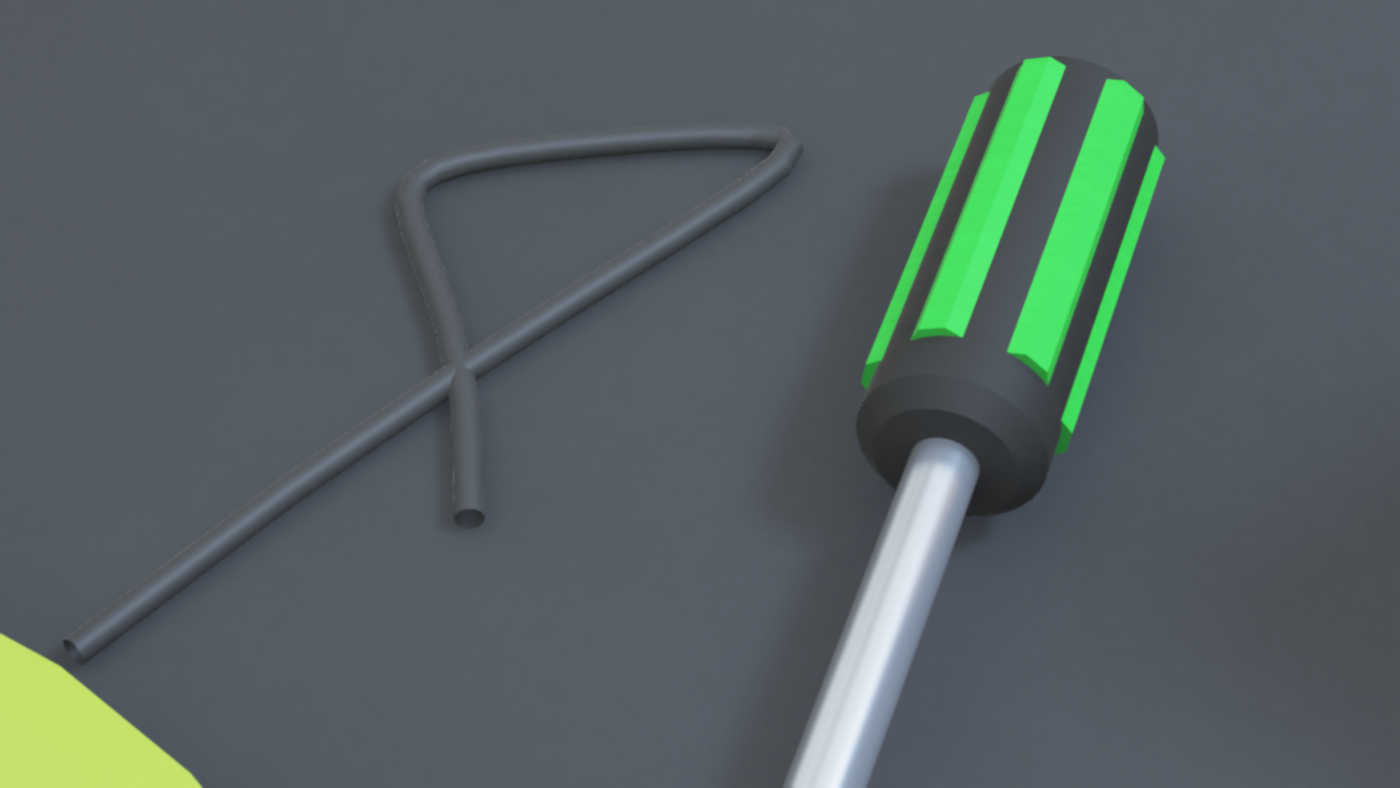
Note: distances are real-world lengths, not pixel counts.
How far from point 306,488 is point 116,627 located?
31 millimetres

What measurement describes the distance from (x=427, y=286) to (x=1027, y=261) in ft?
0.273

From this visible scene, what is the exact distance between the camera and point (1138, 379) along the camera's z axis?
415 mm

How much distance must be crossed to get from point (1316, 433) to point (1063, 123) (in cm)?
5.3

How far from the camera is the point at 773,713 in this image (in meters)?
0.376

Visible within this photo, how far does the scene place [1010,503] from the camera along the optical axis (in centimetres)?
38.8

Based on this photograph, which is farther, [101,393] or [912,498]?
[101,393]

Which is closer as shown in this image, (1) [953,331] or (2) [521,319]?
(1) [953,331]

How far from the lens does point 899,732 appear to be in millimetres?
374

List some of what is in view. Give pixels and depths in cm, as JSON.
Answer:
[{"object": "screwdriver", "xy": [983, 360], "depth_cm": 38.1}]

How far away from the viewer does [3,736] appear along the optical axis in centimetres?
35.5

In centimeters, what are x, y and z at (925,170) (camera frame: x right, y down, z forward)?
(3.2, -3.2, 44.3)

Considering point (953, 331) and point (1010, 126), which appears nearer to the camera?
point (953, 331)

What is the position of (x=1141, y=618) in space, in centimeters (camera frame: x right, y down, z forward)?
(5.5, 2.8, 38.6)

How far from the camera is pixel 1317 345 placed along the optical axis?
16.51 inches

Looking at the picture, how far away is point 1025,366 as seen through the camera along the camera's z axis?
1.258 ft

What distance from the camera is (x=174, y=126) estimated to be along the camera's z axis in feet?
1.472

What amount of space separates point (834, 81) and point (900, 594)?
0.114m
